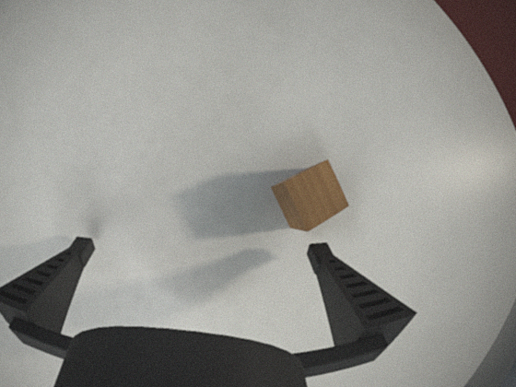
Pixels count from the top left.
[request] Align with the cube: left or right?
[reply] right
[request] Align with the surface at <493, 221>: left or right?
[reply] right
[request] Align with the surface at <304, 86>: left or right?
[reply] right
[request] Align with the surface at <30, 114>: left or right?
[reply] left
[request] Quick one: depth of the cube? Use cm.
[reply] 10.4 cm
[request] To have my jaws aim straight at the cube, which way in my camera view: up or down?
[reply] up
